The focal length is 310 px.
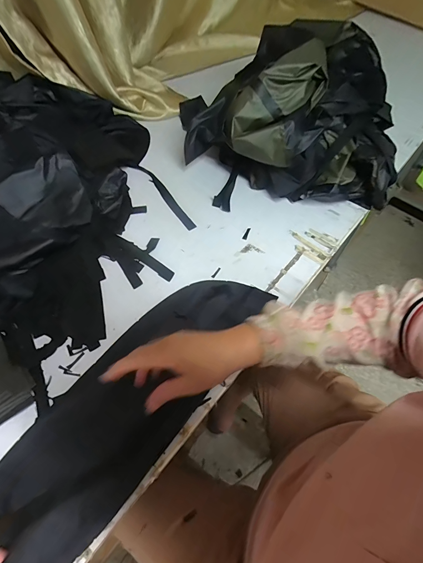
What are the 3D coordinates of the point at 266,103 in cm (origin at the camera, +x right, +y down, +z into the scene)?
(10.4, -33.8, 58.8)

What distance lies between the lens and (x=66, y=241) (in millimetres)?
608

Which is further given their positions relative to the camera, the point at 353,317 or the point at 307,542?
the point at 353,317

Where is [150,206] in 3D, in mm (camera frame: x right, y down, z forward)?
(-137, -169, 696)

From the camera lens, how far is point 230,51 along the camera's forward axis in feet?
3.243

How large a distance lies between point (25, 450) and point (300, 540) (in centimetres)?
39.5

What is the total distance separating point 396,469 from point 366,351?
0.450 feet

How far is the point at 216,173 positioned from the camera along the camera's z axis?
0.755 m

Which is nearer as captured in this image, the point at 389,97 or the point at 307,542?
the point at 307,542

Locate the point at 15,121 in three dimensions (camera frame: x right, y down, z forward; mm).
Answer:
(-426, -349, 672)

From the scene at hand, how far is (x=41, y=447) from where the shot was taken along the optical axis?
0.452m

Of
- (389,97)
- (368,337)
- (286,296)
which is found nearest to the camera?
(368,337)

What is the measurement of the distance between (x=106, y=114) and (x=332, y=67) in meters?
0.555

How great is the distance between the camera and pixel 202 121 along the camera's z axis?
679 millimetres

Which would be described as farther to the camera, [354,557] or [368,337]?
[368,337]

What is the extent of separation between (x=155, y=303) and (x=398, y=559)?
455 mm

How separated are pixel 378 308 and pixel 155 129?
0.727m

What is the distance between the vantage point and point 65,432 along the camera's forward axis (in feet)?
1.508

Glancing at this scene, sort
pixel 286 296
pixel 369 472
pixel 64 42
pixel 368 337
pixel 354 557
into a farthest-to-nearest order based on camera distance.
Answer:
pixel 64 42 > pixel 286 296 > pixel 368 337 > pixel 369 472 > pixel 354 557

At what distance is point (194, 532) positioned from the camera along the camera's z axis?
1.446ft

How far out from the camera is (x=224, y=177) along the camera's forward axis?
746 mm

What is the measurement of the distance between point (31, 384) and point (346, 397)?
52.1cm

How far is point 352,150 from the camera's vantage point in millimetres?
648
